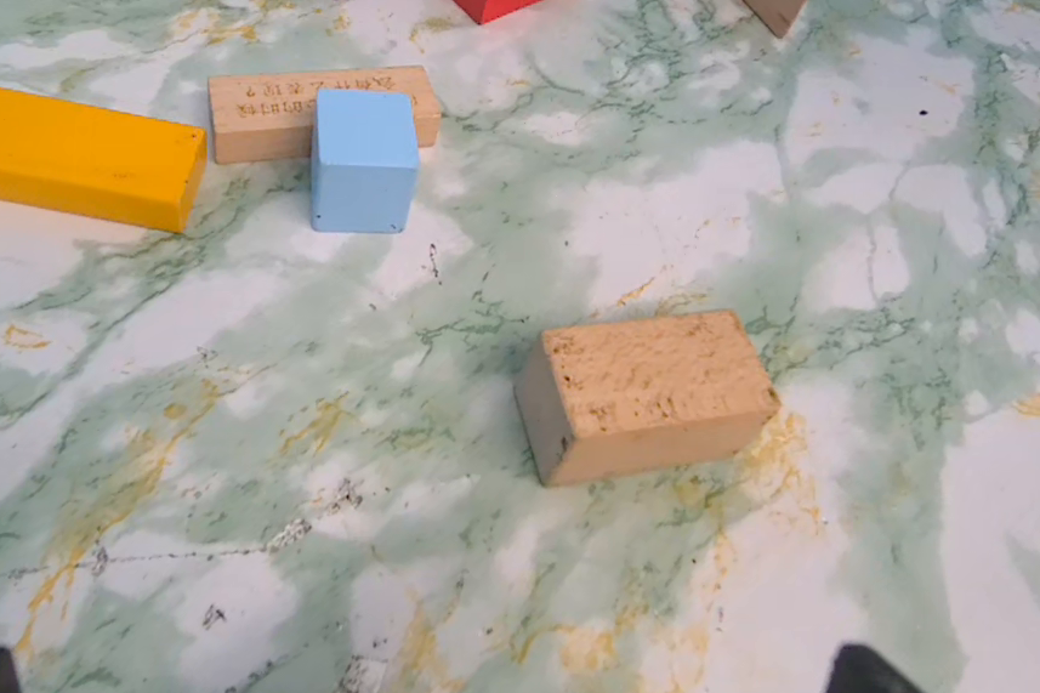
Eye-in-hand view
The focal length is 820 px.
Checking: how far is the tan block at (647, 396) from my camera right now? Approximately 0.209 meters.
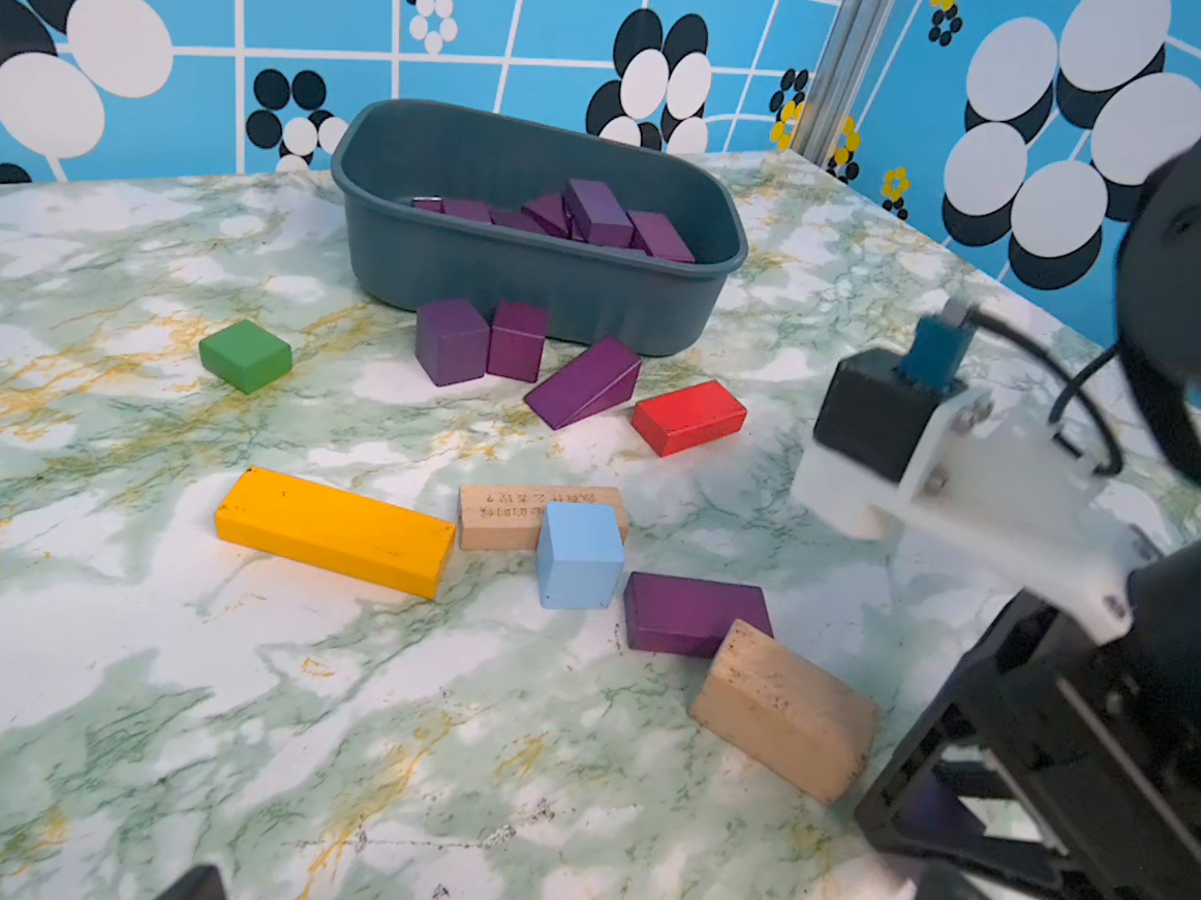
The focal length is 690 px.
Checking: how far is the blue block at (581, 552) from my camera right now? Approximately 0.303 meters.
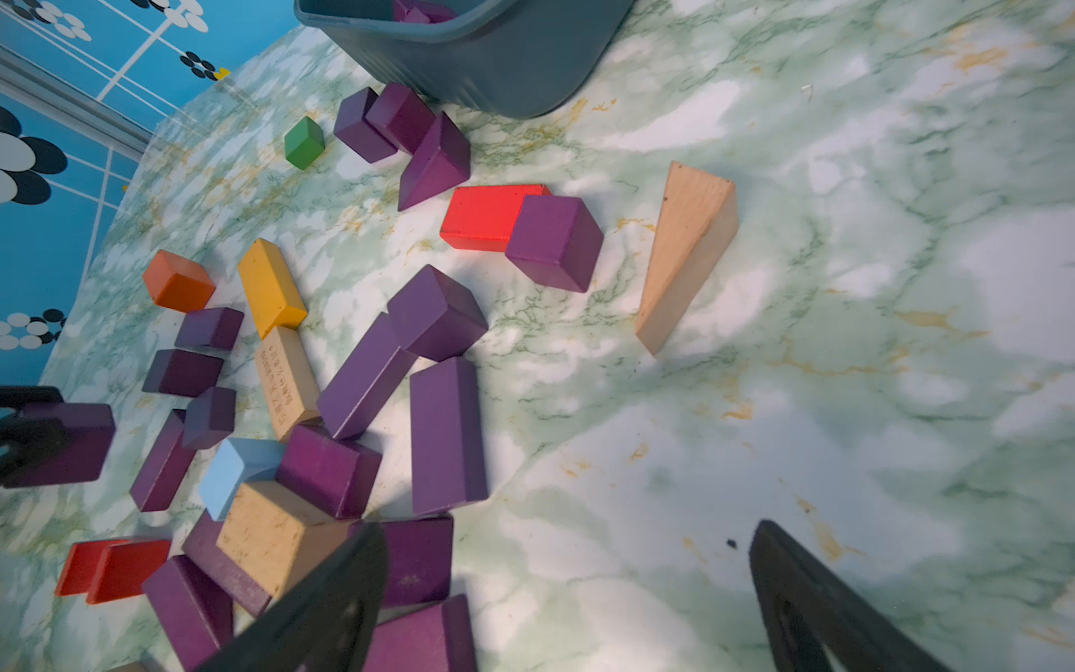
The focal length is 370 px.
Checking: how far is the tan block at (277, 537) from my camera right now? Approximately 0.165 meters.
